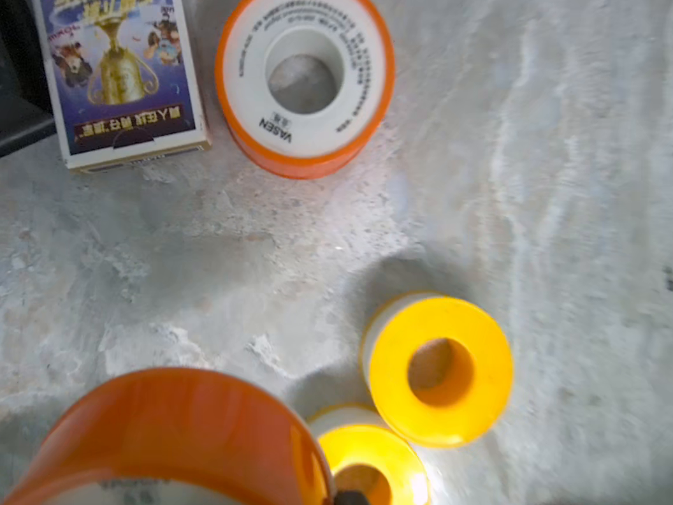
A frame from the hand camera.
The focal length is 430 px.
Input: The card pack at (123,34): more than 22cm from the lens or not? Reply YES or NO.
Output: NO
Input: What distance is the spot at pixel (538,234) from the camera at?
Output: 21.0cm
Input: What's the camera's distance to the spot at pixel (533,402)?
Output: 21.1cm
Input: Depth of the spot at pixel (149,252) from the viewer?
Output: 19.3cm
